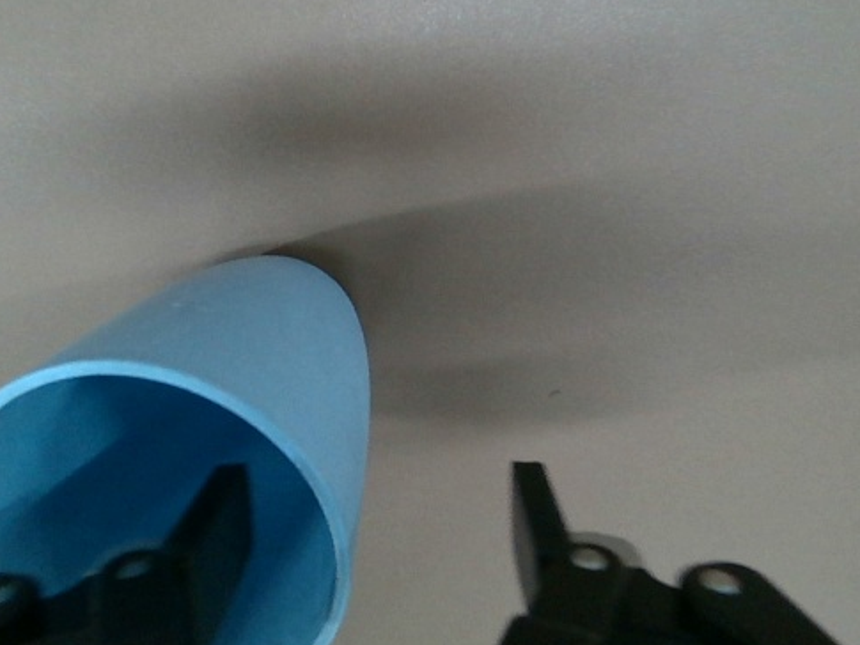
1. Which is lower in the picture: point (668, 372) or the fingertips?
the fingertips
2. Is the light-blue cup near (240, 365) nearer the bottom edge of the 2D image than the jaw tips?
no
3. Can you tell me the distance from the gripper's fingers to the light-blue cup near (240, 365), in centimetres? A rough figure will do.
5 cm
